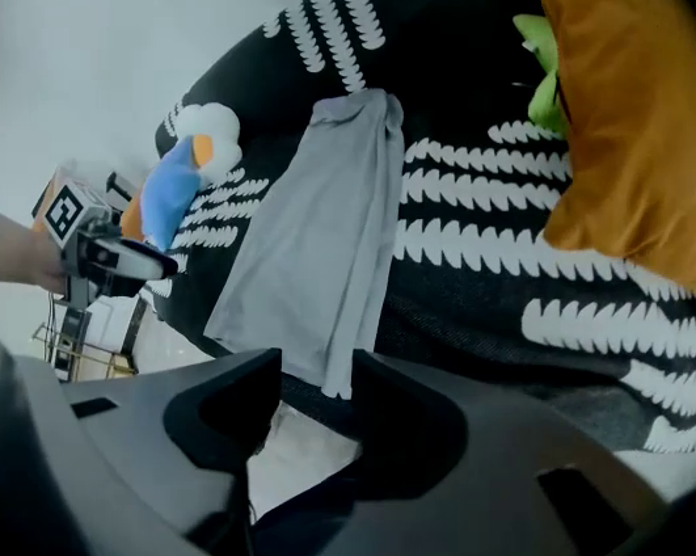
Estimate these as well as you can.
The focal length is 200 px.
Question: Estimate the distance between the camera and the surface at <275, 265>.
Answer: approximately 241 millimetres

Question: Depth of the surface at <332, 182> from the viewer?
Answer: approximately 263 millimetres

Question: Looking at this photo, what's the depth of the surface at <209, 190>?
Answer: approximately 458 millimetres

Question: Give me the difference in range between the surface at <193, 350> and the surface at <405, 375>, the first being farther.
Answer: approximately 750 millimetres

